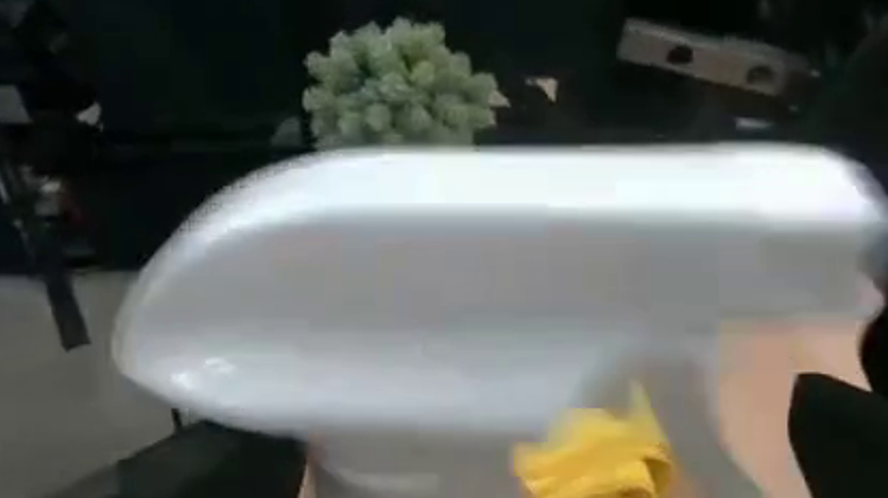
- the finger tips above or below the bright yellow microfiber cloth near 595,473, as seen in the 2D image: above
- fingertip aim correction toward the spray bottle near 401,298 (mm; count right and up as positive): -20, 26
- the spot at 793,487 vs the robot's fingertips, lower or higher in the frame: lower
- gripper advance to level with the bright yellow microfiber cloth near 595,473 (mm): 185
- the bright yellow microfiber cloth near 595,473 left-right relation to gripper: right
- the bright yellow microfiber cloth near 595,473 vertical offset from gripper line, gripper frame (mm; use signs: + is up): -147
